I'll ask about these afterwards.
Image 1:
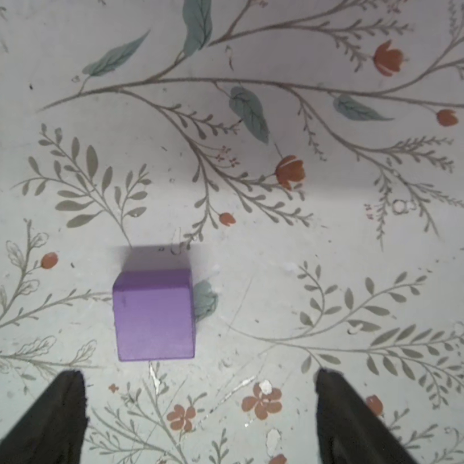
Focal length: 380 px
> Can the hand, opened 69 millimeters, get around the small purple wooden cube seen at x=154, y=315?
Yes
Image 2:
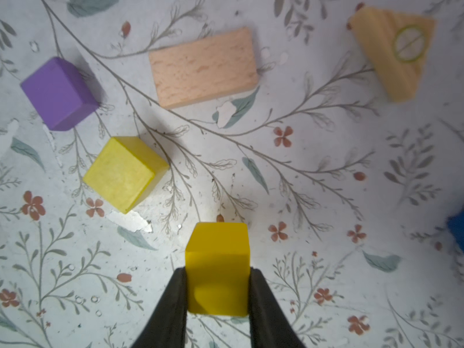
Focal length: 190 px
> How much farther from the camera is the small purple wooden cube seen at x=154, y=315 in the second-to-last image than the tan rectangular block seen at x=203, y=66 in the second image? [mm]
34 millimeters
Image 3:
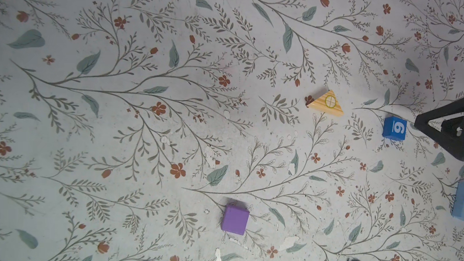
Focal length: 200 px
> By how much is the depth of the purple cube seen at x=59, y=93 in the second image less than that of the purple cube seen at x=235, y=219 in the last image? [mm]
144 millimeters
